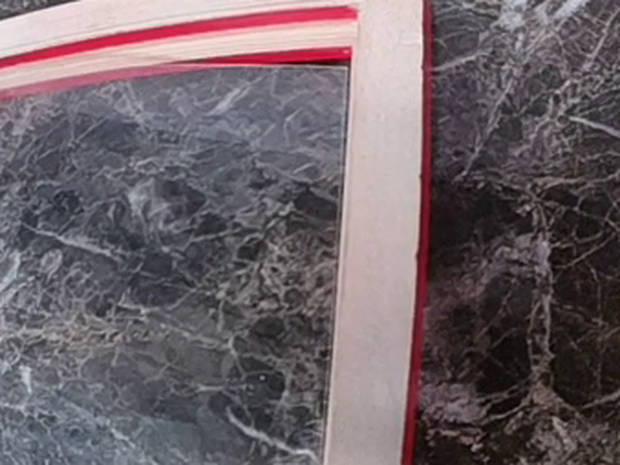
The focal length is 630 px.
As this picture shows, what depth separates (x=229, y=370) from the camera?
0.158m

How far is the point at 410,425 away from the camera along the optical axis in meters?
0.141

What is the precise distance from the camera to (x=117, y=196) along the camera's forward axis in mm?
179

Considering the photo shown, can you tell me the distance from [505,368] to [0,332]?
151 mm

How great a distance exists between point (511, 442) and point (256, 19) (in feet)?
0.406

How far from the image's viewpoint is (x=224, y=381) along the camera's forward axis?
158 millimetres

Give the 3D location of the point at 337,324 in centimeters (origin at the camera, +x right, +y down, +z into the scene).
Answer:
(0.6, 2.1, 14.4)

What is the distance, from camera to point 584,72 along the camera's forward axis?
5.88 inches

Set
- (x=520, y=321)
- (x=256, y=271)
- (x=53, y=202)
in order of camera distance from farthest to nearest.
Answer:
1. (x=53, y=202)
2. (x=256, y=271)
3. (x=520, y=321)

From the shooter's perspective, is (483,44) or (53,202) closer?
(483,44)

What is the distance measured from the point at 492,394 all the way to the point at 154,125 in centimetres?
12.0

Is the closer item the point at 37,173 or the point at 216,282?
the point at 216,282

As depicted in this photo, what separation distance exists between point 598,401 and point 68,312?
14.7 cm

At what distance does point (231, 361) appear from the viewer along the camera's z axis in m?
0.158

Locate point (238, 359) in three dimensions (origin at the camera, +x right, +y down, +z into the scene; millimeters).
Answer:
(-18, 33, 158)

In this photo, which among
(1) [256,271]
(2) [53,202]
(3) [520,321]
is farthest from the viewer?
(2) [53,202]

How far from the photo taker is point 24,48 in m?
0.180

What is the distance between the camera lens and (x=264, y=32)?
165mm

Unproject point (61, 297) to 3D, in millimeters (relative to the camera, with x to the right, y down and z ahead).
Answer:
(-75, 19, 178)

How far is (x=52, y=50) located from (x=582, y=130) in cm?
15.4

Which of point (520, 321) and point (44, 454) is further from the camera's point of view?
point (44, 454)

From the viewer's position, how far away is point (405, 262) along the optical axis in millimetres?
140

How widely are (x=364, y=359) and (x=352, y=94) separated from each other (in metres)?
0.062
